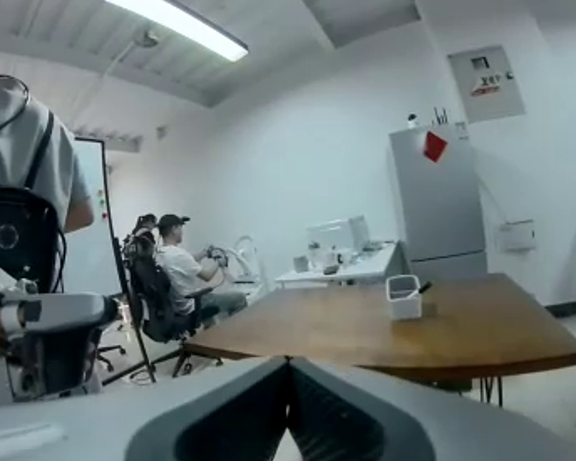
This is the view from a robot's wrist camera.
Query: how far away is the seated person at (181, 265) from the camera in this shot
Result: Somewhere near 1.98 metres.
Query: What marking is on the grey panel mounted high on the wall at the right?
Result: It has dark writing or symbols on it, with a red mark beneath.
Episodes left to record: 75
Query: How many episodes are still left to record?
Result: 75 episodes
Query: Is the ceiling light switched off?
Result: No, it's lit.
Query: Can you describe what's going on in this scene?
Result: This is a white-walled room with a wooden table in front, a grey fridge against the wall and a white table of equipment behind. On the left, someone in a cap and a white T-shirt sits in an office chair, and another person stands close to the camera. The dark jaws of a gripper show at the bottom.
